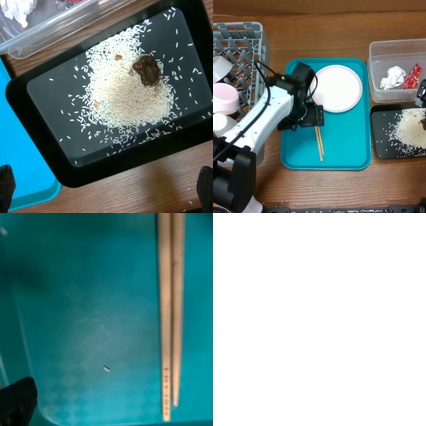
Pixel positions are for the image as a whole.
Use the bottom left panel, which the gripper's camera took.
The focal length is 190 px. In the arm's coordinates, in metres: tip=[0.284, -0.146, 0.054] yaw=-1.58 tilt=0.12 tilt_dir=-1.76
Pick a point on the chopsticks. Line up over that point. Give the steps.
Chopsticks: pixel (170, 314)
Going straight down, the gripper lands at: (119, 330)
Offset right in the picture ≈ 0.037 m
Offset up in the picture ≈ 0.012 m
Picture right, in the arm's axes = (cos(yaw), sin(yaw)) = (cos(-1.58), sin(-1.58)) = (-0.009, -1.000)
Picture up, in the arm's axes = (-sin(yaw), cos(yaw)) = (1.000, -0.009)
Move = offset right × picture right + offset up × picture up = 0.037 × (-0.009, -1.000) + 0.012 × (1.000, -0.009) = (0.012, -0.037) m
Goal = tip + move = (0.284, -0.146) + (0.012, -0.037) = (0.296, -0.183) m
Distance to move = √(0.012² + (-0.037)²) = 0.039 m
Already lined up (within 0.02 m)? 0.039 ≥ 0.02, so no
